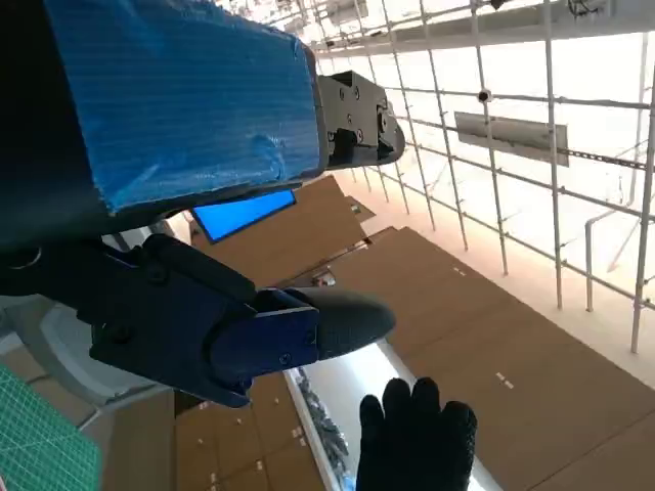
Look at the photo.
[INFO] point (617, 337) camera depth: 260.7cm.
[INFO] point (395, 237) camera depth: 386.7cm.
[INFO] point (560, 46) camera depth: 235.2cm.
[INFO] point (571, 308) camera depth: 293.8cm.
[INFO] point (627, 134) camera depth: 223.1cm.
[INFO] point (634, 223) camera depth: 244.5cm.
